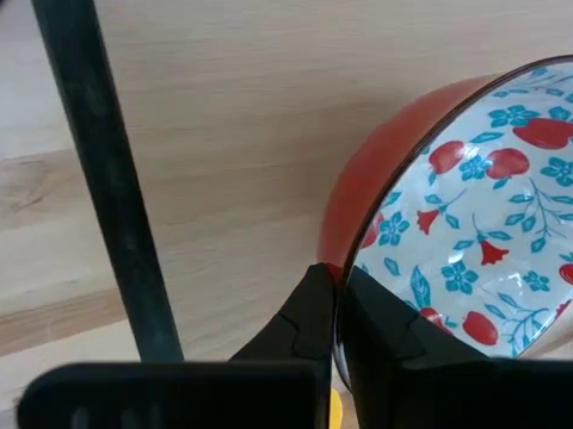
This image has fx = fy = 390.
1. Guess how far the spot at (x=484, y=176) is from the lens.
0.149 metres
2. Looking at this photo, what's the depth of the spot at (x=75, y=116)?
0.091 metres
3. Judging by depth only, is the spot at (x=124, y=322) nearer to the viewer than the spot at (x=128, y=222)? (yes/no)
no
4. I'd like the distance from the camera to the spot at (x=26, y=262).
0.256 metres
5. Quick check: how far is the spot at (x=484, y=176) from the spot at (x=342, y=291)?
0.094 metres
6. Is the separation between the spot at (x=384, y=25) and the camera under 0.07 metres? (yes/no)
no
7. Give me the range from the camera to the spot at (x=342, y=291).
0.089 metres
